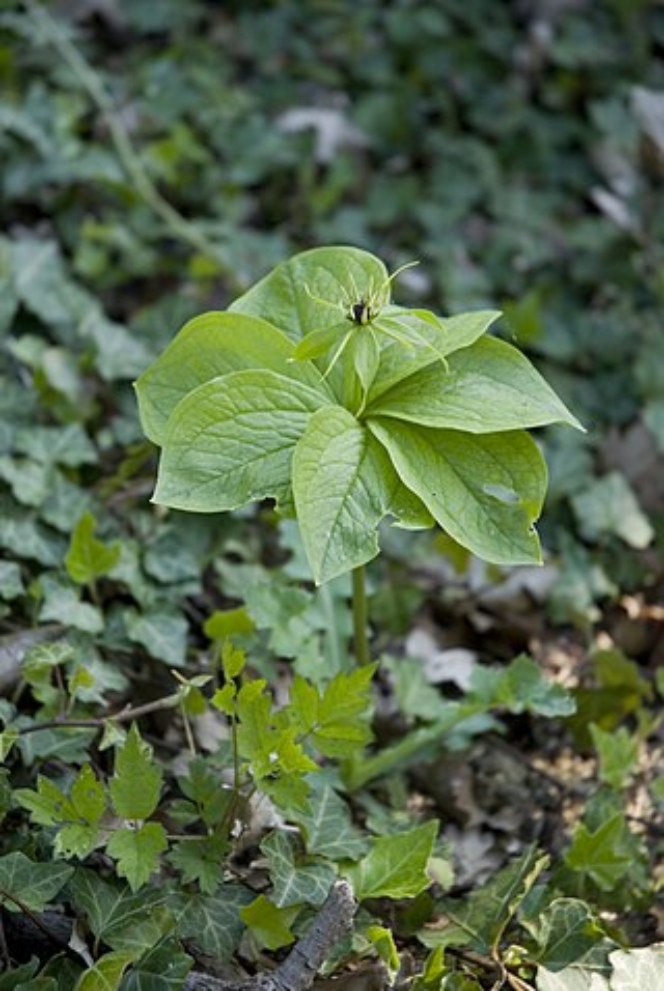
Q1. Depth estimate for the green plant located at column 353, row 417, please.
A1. 65.5 cm

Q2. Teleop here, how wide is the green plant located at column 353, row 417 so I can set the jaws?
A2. 14.2 cm

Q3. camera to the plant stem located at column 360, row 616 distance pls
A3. 72.4 cm

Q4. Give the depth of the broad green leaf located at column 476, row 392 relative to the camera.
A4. 65.4 cm

